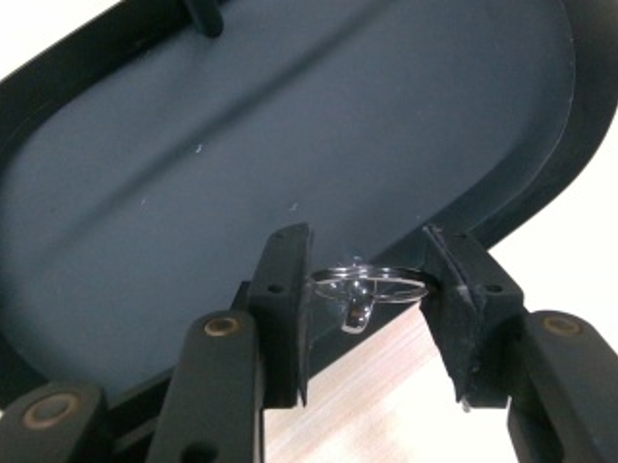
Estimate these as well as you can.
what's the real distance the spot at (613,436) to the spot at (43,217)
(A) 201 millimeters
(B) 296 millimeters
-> (A)
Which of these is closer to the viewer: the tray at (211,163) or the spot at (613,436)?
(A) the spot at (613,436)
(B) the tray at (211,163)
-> (A)
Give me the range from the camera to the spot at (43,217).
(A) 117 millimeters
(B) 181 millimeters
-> (B)
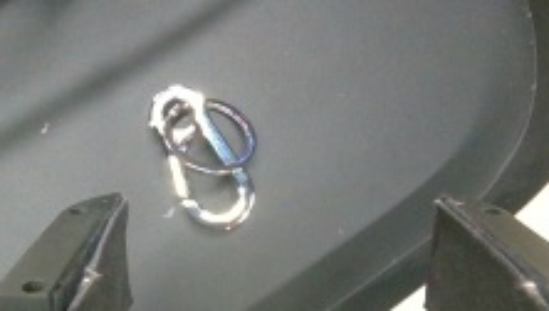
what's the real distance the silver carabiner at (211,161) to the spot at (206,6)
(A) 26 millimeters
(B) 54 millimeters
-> (B)
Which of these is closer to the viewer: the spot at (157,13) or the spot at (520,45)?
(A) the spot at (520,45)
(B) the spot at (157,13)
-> (B)
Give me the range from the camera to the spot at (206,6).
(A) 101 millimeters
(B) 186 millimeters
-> (B)
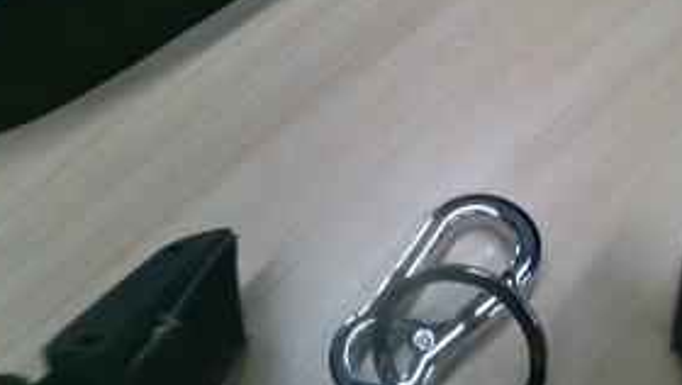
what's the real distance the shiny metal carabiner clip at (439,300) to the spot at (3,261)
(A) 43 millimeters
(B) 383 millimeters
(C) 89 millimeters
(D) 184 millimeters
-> (C)
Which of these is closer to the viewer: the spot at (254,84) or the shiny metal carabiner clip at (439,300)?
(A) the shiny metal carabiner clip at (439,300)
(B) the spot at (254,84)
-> (A)
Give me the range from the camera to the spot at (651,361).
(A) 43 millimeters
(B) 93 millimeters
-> (B)
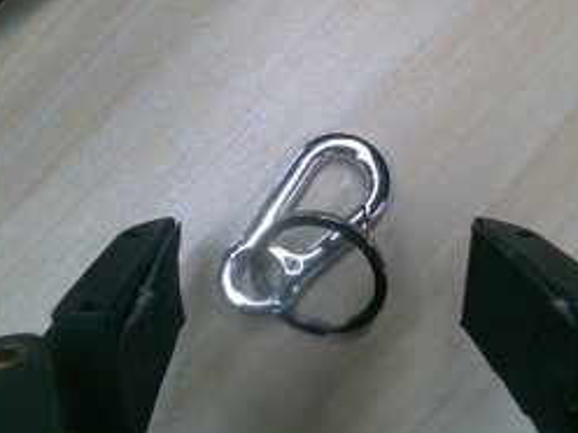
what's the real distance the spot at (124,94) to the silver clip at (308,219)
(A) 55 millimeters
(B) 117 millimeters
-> (A)
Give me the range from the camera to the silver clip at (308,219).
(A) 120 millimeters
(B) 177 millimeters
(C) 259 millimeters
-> (A)
